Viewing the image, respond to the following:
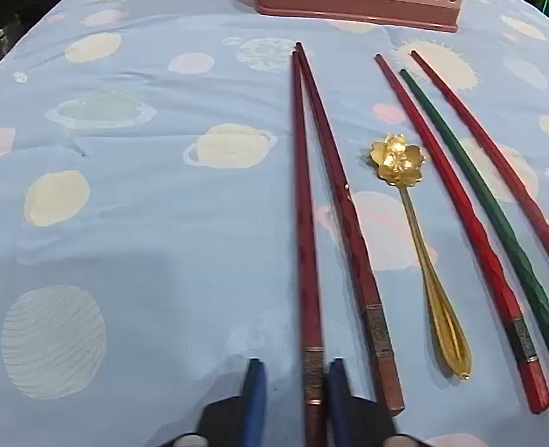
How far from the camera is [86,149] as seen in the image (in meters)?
0.186

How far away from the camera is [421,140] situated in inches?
7.99

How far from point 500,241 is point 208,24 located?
25.4 cm

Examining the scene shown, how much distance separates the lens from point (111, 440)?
10.6 cm

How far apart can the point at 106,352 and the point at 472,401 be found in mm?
132

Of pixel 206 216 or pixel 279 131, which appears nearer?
pixel 206 216

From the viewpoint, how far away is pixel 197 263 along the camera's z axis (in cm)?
14.9

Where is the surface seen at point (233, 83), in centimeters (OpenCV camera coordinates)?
(-2.5, -8.4, 22.4)

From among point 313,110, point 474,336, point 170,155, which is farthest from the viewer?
point 313,110

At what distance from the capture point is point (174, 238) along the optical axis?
15.5cm

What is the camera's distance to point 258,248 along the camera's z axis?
155 millimetres

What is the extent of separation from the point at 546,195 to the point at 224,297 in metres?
0.184

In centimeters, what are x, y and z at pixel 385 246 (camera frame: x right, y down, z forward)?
(4.6, 0.9, 15.8)

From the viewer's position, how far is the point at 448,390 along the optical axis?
0.397 ft

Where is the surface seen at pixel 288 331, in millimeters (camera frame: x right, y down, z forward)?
(5, 38, 134)

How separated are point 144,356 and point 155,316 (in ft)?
0.051

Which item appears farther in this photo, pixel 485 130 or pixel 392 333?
pixel 485 130

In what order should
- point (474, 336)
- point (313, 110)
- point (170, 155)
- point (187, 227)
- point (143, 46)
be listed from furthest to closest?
1. point (143, 46)
2. point (313, 110)
3. point (170, 155)
4. point (187, 227)
5. point (474, 336)

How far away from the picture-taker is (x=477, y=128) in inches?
8.31

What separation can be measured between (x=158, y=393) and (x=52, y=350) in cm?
4.5

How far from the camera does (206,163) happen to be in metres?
0.182

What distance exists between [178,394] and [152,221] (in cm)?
7.3

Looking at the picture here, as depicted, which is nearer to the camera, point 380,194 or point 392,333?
point 392,333
